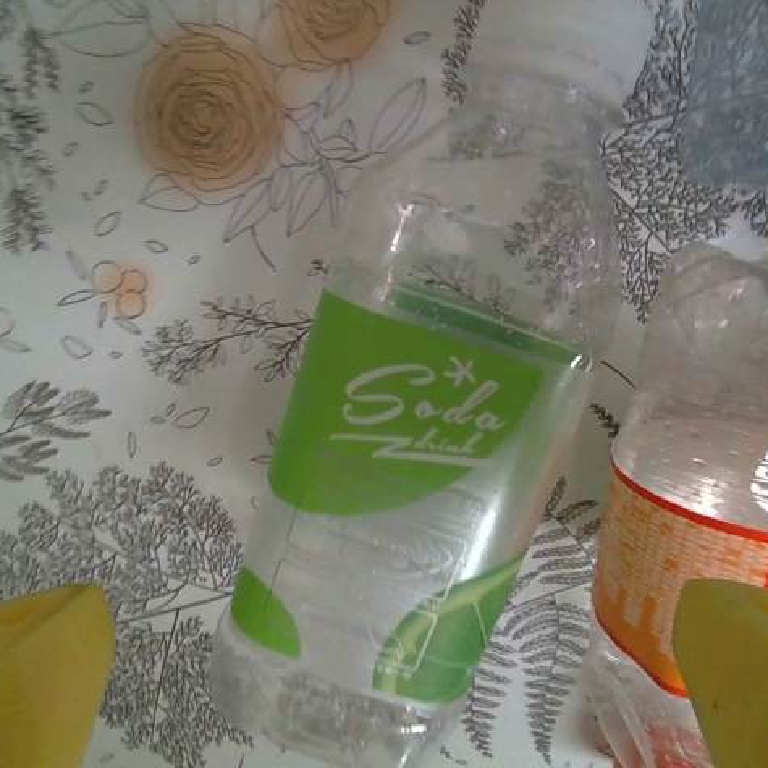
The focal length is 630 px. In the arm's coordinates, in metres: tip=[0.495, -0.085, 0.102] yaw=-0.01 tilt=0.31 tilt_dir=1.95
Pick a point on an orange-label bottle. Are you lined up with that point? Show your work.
Orange-label bottle: pixel (763, 477)
Spot straight below the gripper: (407, 544)
Offset right in the image ≈ 0.065 m
Offset up in the image ≈ 0.013 m
Image right, in the arm's axes = (cos(yaw), sin(yaw)) = (cos(-0.01), sin(-0.01)) = (1.000, -0.010)
Image up, in the arm's axes = (-sin(yaw), cos(yaw)) = (0.010, 1.000)
Move = offset right × image right + offset up × image up = 0.065 × (1.000, -0.010) + 0.013 × (0.010, 1.000) = (0.065, 0.012) m
Goal = tip + move = (0.495, -0.085) + (0.065, 0.012) = (0.560, -0.073) m
Distance to move = √(0.065² + 0.012²) = 0.066 m
Lined up (within 0.02 m)? 0.066 ≥ 0.02, so no
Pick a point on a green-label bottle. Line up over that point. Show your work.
Green-label bottle: pixel (408, 477)
Spot straight below the gripper: (407, 544)
Offset right in the image ≈ 0.001 m
Offset up in the image ≈ 0.013 m
Image right, in the arm's axes = (cos(yaw), sin(yaw)) = (cos(-0.01), sin(-0.01)) = (1.000, -0.010)
Image up, in the arm's axes = (-sin(yaw), cos(yaw)) = (0.010, 1.000)
Move = offset right × image right + offset up × image up = 0.001 × (1.000, -0.010) + 0.013 × (0.010, 1.000) = (0.001, 0.013) m
Goal = tip + move = (0.495, -0.085) + (0.001, 0.013) = (0.496, -0.072) m
Distance to move = √(0.001² + 0.013²) = 0.013 m
Lined up before the move (within 0.02 m)? 0.013 < 0.02, so yes
